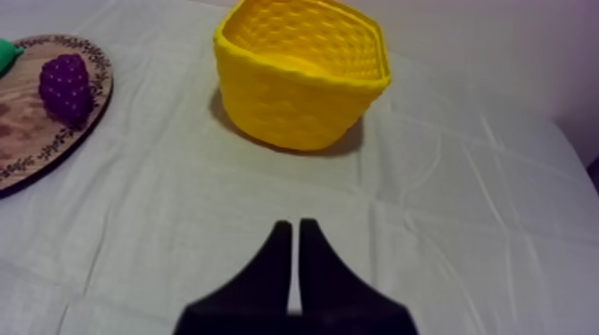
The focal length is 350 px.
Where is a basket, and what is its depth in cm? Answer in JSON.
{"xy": [299, 76], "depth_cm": 29.2}
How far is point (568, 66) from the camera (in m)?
0.610
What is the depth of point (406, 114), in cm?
49.1
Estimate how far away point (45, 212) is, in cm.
24.5
